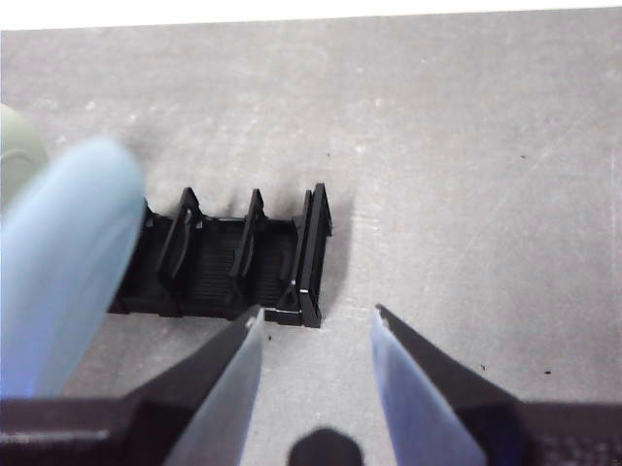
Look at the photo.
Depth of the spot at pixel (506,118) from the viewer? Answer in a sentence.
The z-distance from the camera to the spot at pixel (506,118) is 536 mm.
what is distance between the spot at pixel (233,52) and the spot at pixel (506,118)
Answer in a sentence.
The real-world distance between the spot at pixel (233,52) and the spot at pixel (506,118) is approximately 412 mm.
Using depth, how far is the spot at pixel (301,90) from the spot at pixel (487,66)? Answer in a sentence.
The distance separating the spot at pixel (301,90) and the spot at pixel (487,66) is roughly 252 mm.
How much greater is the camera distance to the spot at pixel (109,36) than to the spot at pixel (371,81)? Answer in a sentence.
Subtracting the depth of the spot at pixel (371,81) from that of the spot at pixel (109,36) gives 140 mm.
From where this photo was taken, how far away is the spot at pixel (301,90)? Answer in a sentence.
The distance from the camera to the spot at pixel (301,90) is 613 mm.
